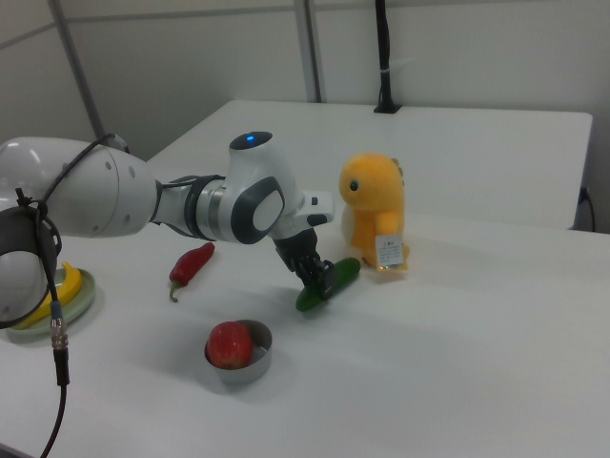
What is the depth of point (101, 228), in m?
0.657
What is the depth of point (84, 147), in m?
0.637
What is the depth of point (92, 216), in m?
0.634
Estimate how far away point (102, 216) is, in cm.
64.3
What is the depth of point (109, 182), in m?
0.638
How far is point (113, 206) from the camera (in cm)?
64.7
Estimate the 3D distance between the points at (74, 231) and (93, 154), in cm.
8.8
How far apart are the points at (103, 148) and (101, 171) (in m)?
0.042
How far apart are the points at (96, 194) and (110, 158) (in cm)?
4.9
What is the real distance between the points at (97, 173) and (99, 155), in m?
0.027
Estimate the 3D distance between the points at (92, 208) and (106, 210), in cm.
1.7
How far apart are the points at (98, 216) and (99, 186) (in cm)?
3.4
